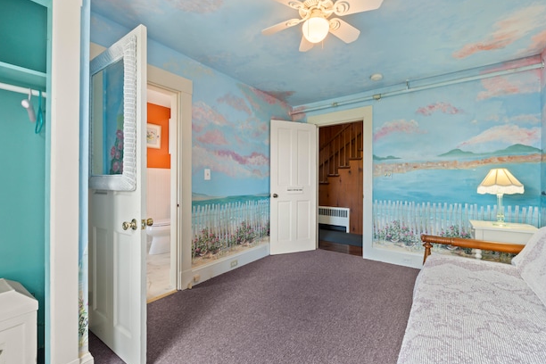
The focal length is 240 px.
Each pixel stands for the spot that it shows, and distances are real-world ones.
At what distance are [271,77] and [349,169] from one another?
3222mm

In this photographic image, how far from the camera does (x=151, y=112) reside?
4199mm

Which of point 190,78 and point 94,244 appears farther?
point 190,78

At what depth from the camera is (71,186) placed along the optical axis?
130cm

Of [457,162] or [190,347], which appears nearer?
[190,347]

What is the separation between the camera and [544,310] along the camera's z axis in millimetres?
1134

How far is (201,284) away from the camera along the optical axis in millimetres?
2613

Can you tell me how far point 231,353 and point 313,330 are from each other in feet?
2.00

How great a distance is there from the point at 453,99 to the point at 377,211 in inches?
65.7

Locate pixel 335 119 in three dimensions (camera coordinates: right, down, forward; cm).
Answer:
(98, -99, 379)

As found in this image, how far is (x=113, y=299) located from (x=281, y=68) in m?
2.66

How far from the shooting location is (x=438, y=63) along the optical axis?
263 cm

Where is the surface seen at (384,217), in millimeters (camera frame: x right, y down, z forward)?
(1571, 493, 3368)

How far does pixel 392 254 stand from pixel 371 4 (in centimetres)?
295

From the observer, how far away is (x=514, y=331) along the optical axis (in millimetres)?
973

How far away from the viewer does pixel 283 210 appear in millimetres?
3739

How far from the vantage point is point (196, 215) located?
2.67 metres

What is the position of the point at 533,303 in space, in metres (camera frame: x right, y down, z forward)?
(1.31, 0.61, 1.19)

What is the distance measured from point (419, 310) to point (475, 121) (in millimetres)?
2635

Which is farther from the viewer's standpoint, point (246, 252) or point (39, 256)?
point (246, 252)

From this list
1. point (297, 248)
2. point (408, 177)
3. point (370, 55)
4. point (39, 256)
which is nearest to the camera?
point (39, 256)

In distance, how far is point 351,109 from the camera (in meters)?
3.63

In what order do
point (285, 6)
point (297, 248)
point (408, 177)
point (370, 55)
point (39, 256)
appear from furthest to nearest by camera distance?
point (297, 248) → point (408, 177) → point (370, 55) → point (285, 6) → point (39, 256)
